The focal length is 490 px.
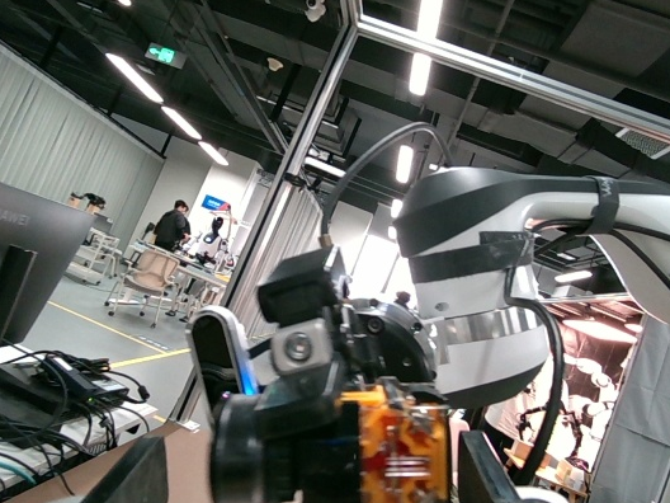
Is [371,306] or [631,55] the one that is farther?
[631,55]

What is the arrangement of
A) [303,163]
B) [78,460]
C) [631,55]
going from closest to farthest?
[78,460] → [303,163] → [631,55]

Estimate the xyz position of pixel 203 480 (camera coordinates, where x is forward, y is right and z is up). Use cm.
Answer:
(101.4, -27.2, -47.4)

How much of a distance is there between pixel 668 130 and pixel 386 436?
4.351ft

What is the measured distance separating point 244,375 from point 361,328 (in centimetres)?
7.2

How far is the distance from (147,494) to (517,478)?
29.5cm

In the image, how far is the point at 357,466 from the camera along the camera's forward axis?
15.2 centimetres

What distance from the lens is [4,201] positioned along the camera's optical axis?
83.1 cm

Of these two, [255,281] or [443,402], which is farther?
[255,281]

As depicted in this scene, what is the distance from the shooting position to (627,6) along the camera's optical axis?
253.1 cm

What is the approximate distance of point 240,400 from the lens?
6.68 inches

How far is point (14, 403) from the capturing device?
0.954 meters

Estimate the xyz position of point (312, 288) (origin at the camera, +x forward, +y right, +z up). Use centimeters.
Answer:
(19.9, -0.9, -1.5)

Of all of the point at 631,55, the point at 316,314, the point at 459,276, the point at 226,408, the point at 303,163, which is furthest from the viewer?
the point at 631,55

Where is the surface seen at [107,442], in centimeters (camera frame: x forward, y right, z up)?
(104.1, -48.2, -40.5)

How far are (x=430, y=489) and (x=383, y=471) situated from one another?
1.5cm

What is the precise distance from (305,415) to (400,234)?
0.915 ft

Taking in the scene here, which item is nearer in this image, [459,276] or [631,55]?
[459,276]

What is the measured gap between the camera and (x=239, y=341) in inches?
10.81

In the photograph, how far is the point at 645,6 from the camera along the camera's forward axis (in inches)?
97.82

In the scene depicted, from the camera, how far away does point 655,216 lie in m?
0.407

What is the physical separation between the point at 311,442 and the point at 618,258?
0.404 metres

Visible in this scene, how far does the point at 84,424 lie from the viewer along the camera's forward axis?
1020mm
